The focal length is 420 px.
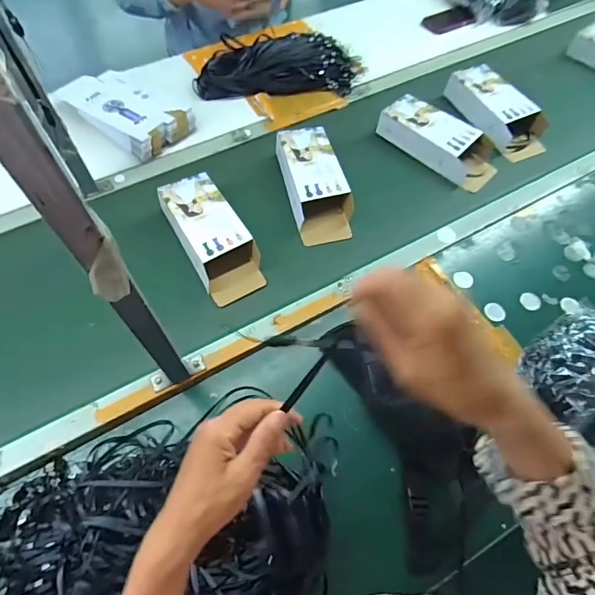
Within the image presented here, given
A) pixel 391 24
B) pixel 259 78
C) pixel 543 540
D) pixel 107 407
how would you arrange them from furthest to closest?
pixel 391 24 → pixel 259 78 → pixel 107 407 → pixel 543 540

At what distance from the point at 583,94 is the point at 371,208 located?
59.1 centimetres

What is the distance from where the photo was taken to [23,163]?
270 mm

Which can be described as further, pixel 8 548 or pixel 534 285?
pixel 534 285

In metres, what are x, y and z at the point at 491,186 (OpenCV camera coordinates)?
(0.393, -0.224, 0.848)

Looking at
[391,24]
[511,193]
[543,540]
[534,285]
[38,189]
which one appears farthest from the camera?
[391,24]

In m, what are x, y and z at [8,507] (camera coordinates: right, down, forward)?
(-0.396, 0.287, 0.576)

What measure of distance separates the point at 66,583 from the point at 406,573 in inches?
15.98

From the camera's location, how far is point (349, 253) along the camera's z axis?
3.420 feet

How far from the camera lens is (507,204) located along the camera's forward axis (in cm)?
83.2

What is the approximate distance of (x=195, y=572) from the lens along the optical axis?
0.508m

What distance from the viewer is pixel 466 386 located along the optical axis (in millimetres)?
248

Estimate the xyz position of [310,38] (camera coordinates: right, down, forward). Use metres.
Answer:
(0.032, -0.638, 1.034)

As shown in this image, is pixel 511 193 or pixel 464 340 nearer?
pixel 464 340

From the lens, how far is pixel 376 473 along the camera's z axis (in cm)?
59.5

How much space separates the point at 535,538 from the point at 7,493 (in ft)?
2.136

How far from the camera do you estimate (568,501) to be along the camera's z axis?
28.3 cm

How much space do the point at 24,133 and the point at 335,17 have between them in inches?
46.15

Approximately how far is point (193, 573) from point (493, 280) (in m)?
0.648

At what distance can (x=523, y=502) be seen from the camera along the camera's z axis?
0.310 metres

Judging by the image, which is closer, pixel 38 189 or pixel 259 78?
pixel 38 189

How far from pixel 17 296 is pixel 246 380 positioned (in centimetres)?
52.2

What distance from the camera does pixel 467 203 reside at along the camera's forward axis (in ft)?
2.783
